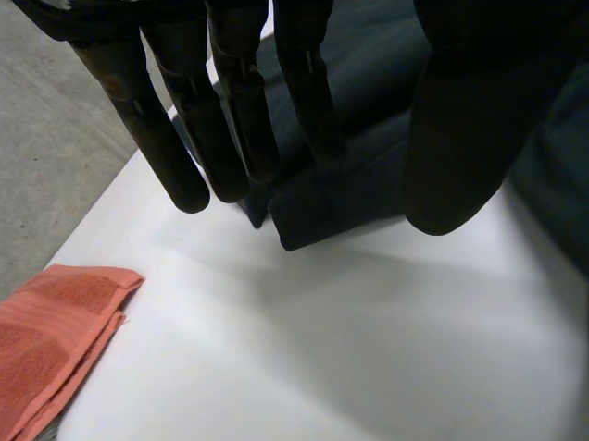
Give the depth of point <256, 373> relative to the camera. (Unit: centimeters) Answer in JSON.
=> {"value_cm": 18.5}
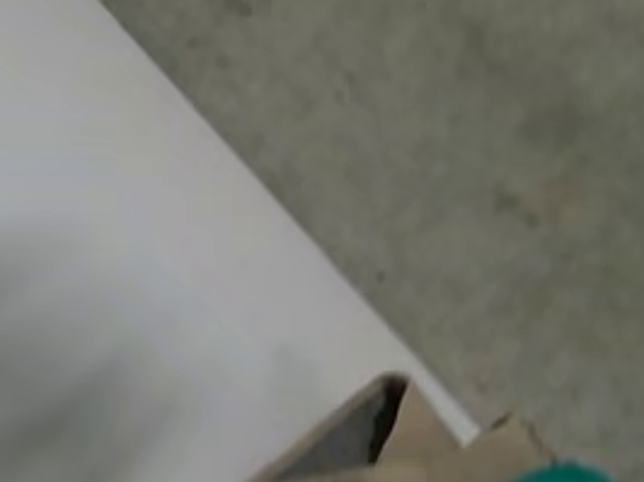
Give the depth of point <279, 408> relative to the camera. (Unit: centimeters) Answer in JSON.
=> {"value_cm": 38.7}
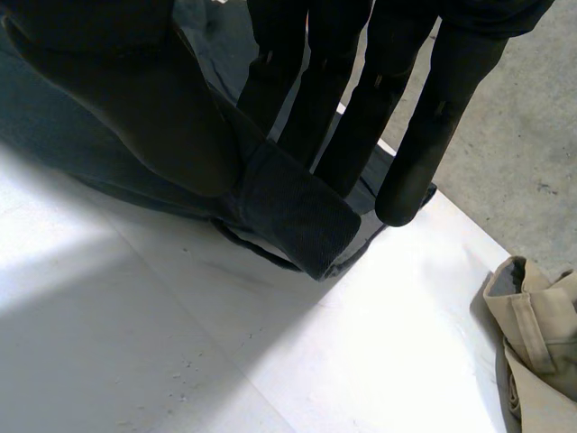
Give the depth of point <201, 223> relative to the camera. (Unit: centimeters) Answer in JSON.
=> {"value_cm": 19.0}
